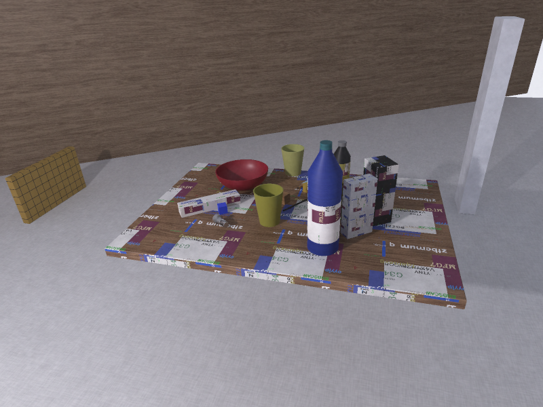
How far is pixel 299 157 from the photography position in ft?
4.766

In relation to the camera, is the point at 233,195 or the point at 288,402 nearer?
the point at 233,195

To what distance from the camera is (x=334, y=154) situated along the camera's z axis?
133.0 cm

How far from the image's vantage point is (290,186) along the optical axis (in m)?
1.420

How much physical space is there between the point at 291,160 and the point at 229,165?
244 millimetres

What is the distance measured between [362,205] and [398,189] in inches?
14.22

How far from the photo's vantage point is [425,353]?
5.112 ft

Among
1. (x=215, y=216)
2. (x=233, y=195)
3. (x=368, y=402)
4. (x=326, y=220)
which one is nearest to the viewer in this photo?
(x=326, y=220)

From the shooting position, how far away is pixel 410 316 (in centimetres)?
173.4

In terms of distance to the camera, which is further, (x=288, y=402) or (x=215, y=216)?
(x=288, y=402)

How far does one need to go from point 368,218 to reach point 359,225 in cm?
3.4

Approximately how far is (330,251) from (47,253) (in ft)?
6.457

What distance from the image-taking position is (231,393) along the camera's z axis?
56.53 inches

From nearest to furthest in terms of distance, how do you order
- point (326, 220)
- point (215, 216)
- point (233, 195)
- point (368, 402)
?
point (326, 220) → point (215, 216) → point (233, 195) → point (368, 402)

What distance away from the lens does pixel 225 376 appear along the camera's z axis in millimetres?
1501

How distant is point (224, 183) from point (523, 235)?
1906 millimetres

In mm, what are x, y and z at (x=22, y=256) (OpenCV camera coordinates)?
(-1491, 314, 2270)

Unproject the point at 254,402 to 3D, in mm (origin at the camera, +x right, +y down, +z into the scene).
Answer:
(-61, 734, 1399)

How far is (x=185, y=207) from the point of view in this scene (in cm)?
123.6

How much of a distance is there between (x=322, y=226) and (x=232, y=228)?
1.029 ft

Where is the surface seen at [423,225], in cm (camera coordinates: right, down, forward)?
(46.0, 6.7, 115.1)

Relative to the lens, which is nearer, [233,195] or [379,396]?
[233,195]

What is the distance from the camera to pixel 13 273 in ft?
6.969
